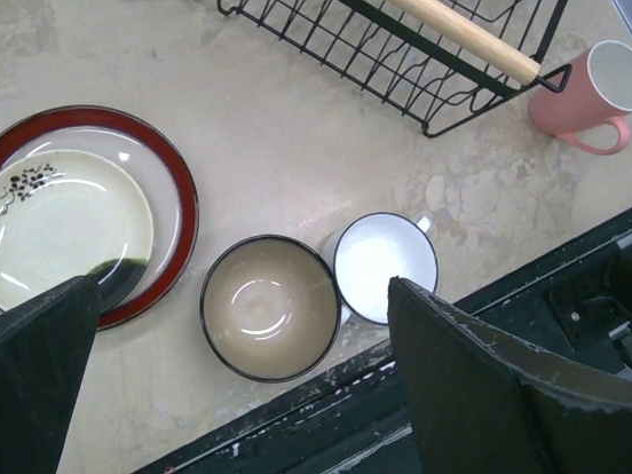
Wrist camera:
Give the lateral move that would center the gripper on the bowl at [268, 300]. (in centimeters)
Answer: 0.9 centimetres right
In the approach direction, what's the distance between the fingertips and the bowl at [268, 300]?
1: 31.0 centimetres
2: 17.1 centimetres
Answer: 2
